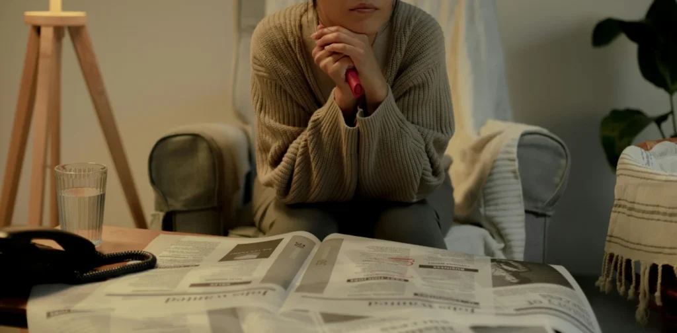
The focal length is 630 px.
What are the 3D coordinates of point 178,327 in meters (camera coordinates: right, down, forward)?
(-0.16, 0.16, 0.62)

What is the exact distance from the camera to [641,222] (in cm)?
107

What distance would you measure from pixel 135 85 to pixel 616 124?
146 centimetres

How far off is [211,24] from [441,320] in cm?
154

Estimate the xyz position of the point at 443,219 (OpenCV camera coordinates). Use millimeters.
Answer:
(207, 104, 1245)

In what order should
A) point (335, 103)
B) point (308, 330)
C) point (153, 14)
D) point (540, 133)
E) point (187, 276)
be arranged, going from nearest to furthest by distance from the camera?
point (308, 330)
point (187, 276)
point (335, 103)
point (540, 133)
point (153, 14)

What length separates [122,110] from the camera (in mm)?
2072

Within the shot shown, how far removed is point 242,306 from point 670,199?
75cm

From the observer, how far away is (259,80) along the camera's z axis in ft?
3.91

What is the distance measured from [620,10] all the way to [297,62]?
1.14m

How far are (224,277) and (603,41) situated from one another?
4.57 feet

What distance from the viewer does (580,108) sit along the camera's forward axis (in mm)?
1894

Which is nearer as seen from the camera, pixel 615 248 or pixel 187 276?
pixel 187 276

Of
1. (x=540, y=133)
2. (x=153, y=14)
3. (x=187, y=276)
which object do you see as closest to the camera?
(x=187, y=276)

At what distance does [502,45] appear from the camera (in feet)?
6.11

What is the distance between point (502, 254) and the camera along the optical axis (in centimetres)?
130

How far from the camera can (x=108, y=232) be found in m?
0.96

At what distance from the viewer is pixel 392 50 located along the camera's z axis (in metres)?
1.14

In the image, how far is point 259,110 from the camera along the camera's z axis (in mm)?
1213

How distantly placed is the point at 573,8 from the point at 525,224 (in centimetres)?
85

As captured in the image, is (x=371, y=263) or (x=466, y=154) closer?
(x=371, y=263)

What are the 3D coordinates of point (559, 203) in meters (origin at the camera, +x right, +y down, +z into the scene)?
(0.69, 0.11, 1.96)

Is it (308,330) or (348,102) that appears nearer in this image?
(308,330)
